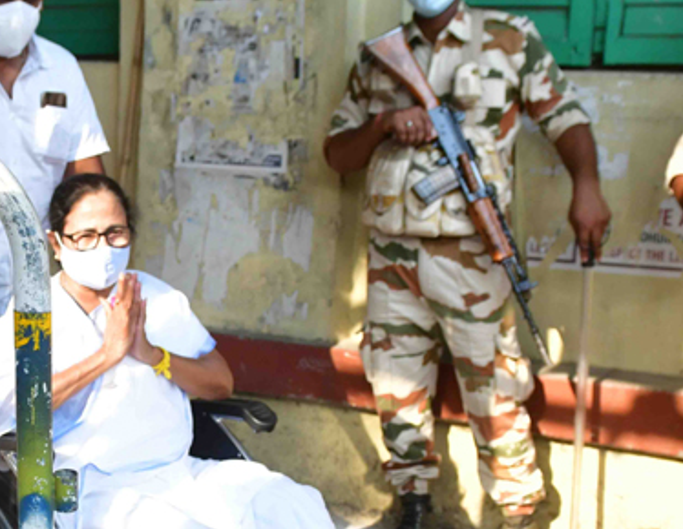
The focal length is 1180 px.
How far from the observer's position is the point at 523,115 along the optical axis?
3962 millimetres

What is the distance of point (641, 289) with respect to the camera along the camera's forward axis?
4.01 meters

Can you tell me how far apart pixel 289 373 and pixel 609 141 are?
1360mm

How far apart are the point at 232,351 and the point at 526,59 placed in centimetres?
149

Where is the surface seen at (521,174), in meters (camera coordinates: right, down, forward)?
(0.61, -0.31, 4.12)

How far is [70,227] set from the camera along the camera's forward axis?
8.96ft

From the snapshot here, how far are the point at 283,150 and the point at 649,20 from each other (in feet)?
4.25

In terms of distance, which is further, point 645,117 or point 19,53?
point 645,117

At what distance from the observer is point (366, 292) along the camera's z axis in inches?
168

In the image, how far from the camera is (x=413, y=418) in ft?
12.9

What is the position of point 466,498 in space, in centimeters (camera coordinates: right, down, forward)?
(42, 81, 411)

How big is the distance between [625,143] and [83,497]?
7.38 feet

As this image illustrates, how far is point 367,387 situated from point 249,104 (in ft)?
3.66

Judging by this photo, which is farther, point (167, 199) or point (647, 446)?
point (167, 199)

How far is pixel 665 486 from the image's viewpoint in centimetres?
382

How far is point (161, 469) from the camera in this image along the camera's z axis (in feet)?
9.05

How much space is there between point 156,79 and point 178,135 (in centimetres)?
24

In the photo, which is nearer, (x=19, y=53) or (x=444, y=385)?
(x=19, y=53)

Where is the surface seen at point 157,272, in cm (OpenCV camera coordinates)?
(-72, 3, 455)

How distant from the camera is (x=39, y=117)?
134 inches

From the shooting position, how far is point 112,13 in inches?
187
